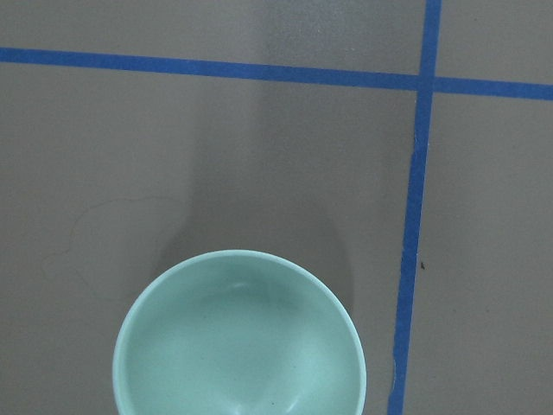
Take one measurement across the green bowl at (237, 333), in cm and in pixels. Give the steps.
Physical span ≈ 12.5 cm
Opposite edges: (120, 332), (356, 332)
Apparent span = 356 - 120 = 236 px
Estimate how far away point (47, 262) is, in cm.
27.4
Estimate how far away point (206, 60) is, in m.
0.27
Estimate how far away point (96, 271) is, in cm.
27.2
